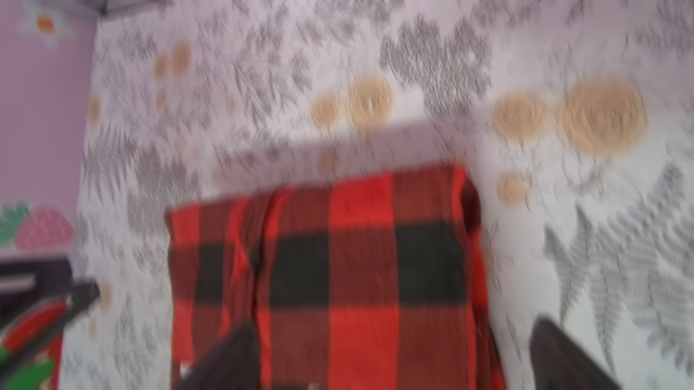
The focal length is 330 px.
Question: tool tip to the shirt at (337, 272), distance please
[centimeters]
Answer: roughly 10.2 centimeters

